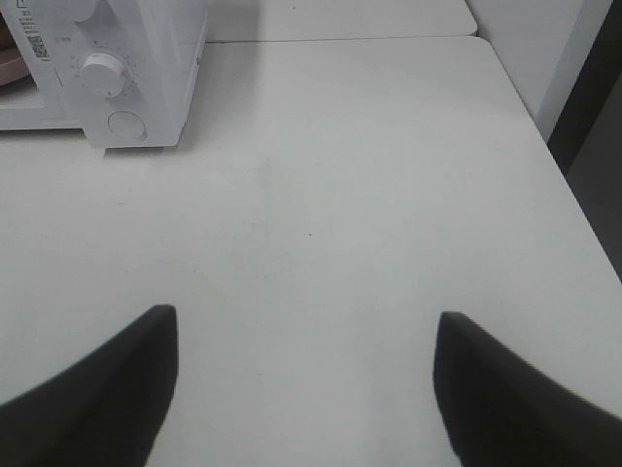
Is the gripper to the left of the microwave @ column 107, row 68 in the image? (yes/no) No.
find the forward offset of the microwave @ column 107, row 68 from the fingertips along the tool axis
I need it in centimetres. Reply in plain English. Ignoring sideways offset, the microwave @ column 107, row 68 is ahead of the fingertips along the gripper's axis by 34.3 centimeters.
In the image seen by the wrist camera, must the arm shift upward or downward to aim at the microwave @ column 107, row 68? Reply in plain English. In the wrist camera image, pointing straight at the microwave @ column 107, row 68 requires the gripper to move up.
